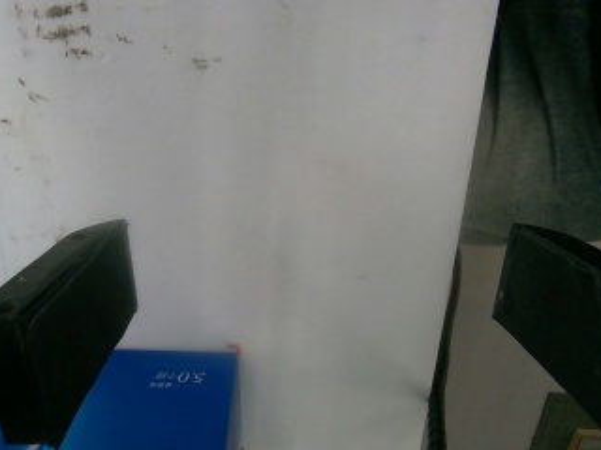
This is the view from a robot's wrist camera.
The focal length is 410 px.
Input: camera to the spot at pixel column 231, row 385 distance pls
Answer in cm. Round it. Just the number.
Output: 26
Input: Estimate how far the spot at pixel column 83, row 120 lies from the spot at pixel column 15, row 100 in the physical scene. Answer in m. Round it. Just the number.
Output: 0.04
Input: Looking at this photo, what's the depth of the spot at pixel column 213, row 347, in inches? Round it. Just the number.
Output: 11
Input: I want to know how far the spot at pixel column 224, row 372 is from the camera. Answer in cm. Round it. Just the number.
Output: 27
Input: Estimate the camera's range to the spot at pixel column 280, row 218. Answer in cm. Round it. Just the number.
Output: 26
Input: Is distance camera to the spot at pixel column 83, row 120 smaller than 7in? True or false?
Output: False.
